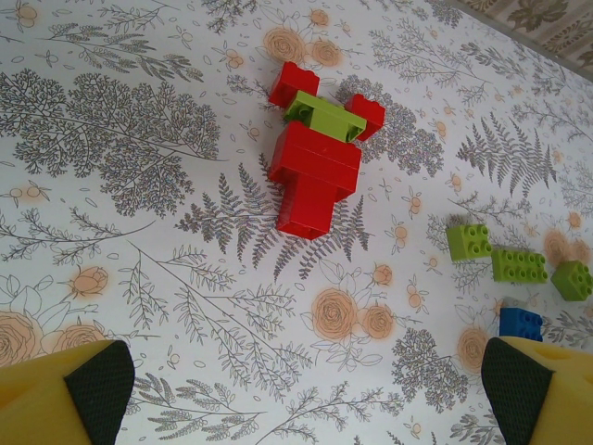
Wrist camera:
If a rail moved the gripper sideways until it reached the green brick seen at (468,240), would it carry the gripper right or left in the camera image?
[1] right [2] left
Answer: 1
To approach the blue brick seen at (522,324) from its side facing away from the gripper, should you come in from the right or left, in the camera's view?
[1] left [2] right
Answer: 2
